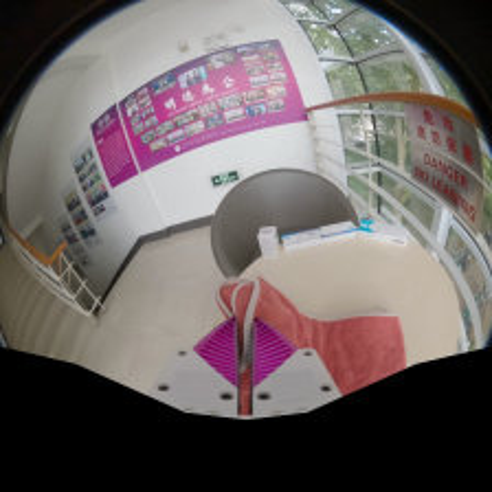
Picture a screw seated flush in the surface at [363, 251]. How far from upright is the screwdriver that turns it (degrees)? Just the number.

0

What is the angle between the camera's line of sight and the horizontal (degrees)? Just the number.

32

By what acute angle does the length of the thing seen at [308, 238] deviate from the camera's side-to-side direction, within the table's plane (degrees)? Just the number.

2

